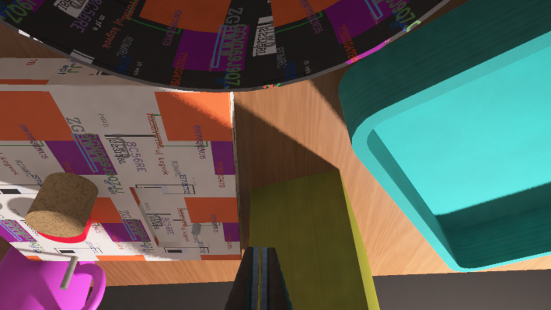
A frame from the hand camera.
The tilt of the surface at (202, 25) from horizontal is 73°.
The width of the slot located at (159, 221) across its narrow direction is 2.0 centimeters.
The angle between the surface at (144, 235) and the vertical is 90°.
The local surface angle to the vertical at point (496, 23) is 0°.
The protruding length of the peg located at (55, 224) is 2.6 centimeters.
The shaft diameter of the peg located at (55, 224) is 3.1 centimeters.
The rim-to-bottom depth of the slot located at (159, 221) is 0.5 centimeters.
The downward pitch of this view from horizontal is 40°.
